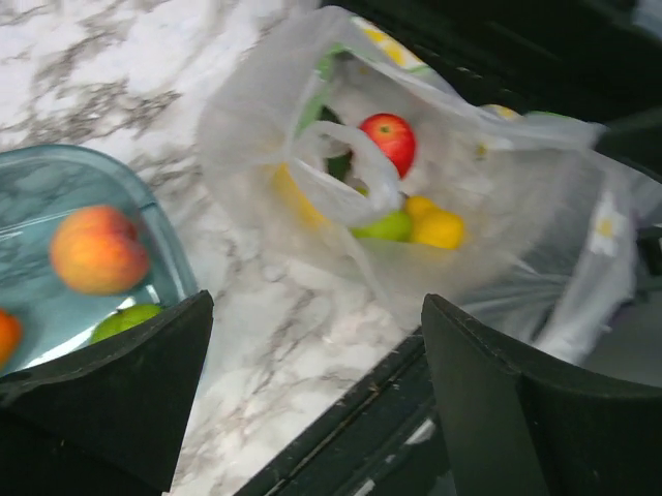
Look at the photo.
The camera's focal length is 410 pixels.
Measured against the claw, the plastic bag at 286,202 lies left.
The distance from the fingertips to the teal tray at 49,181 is 37.9 cm.
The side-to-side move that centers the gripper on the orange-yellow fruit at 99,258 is 18.8 cm left.
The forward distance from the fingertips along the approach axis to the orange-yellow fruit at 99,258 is 12.9 cm.
